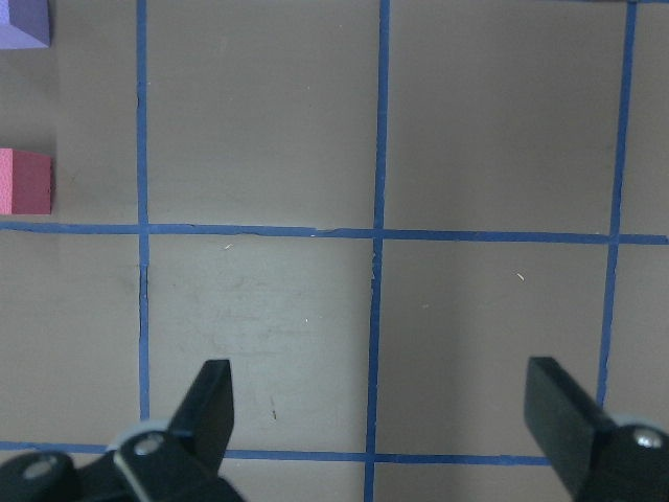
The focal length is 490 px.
I need to know: is the surface at (597,250) over 9 inches from the camera? Write 1 for yes and 0 for no.
1
Tell me the distance from the viewpoint to the surface at (186,438). Give it in inches. Roughly is fine. Leave out the unit.
4
What is the direct line distance between the surface at (566,167) and the surface at (254,419) (inches)? Roughly is fine. Leave out the unit.
16
At what distance from the camera does the surface at (254,419) appear (inches)? Roughly is fine. Leave out the unit.
20
Kindly provide the distance between the surface at (140,53) and the surface at (25,134). Give it in inches. Roughly is fine. Leave out the unit.
6
distance camera the surface at (438,43)
Give it in inches. Roughly is fine. Leave out the unit.
19
